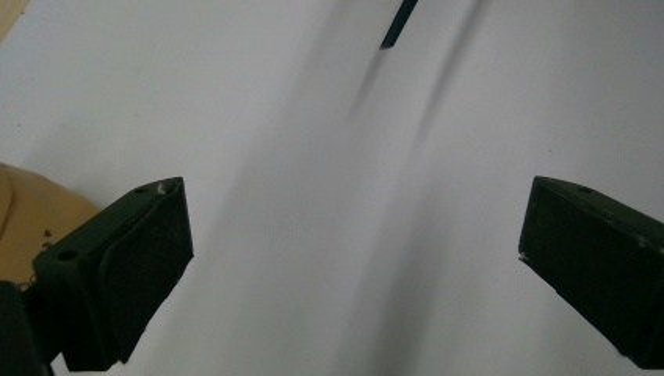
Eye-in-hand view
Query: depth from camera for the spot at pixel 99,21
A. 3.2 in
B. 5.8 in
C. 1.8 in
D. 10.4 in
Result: D
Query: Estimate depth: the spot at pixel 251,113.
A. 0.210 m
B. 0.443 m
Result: A
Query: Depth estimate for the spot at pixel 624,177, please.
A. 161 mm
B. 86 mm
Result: A
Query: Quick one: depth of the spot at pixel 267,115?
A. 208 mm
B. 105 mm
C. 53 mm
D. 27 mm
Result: A
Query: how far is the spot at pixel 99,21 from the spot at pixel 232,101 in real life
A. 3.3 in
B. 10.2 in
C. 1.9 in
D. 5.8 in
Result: D
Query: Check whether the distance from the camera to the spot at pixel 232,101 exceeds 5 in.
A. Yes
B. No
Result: A
